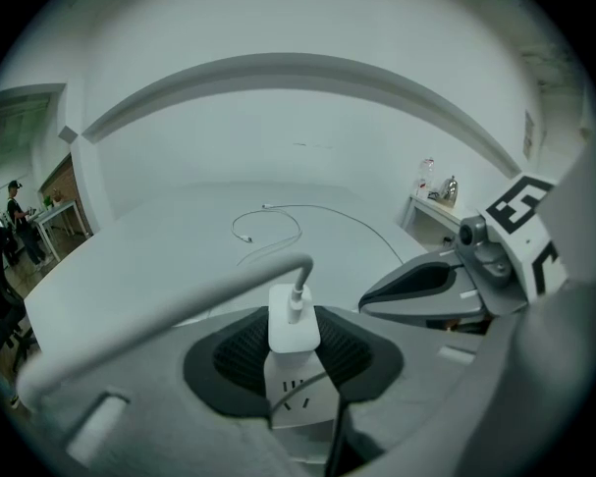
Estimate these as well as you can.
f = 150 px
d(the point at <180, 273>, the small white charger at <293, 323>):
9 inches
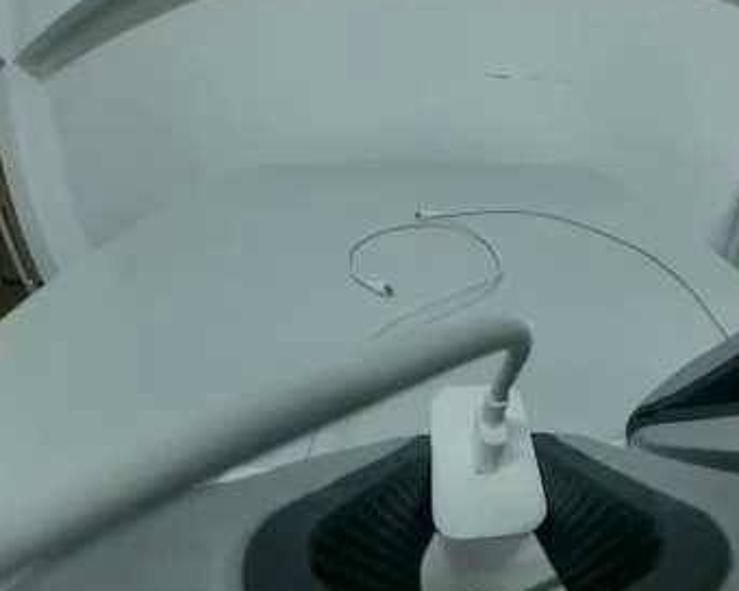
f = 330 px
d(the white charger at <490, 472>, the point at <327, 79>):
44 inches
